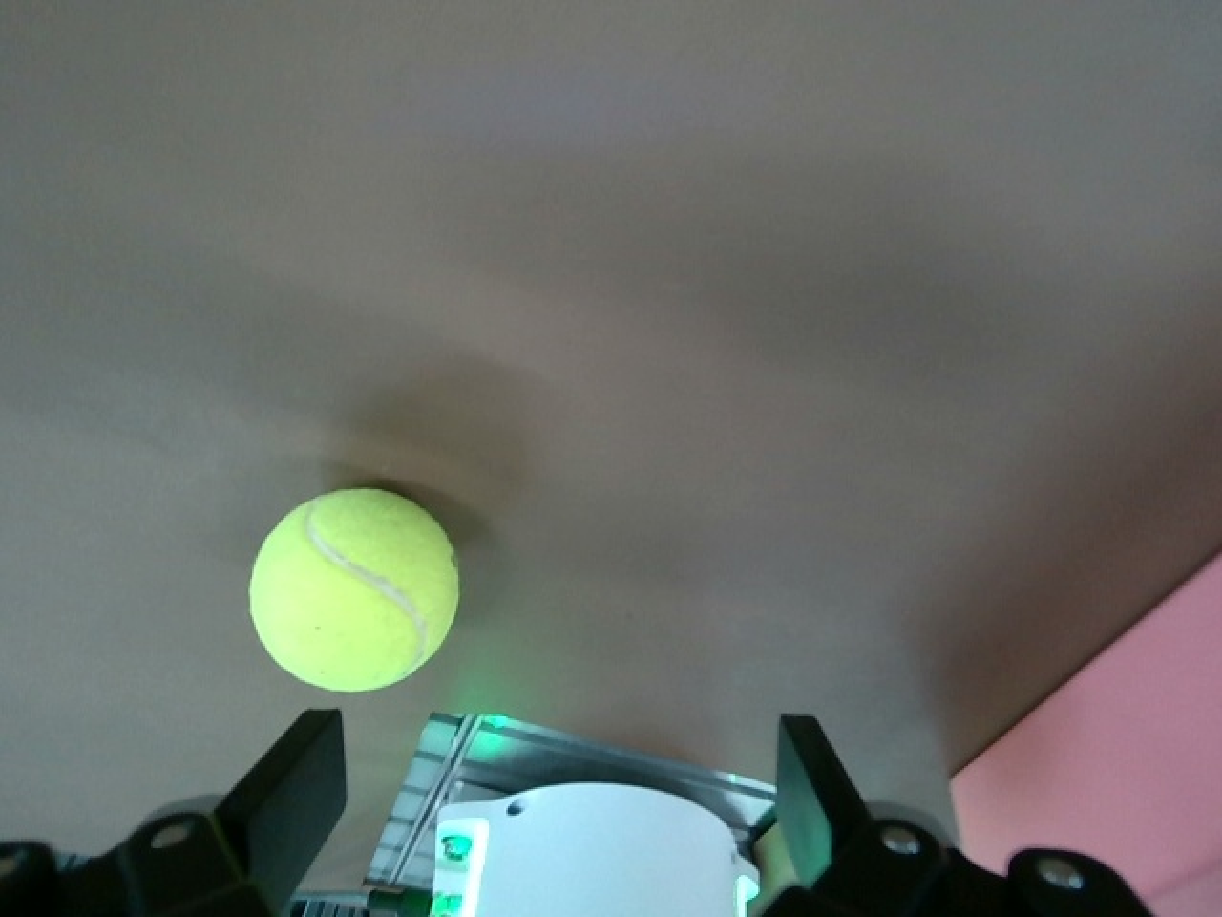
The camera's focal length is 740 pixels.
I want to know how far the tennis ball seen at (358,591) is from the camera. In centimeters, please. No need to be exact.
It's roughly 23 centimeters from the lens.
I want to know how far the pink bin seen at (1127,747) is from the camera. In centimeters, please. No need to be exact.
It's roughly 28 centimeters from the lens.
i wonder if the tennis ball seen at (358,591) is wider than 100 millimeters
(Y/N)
N
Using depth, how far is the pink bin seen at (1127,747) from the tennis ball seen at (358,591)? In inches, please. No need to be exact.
They're about 11 inches apart.
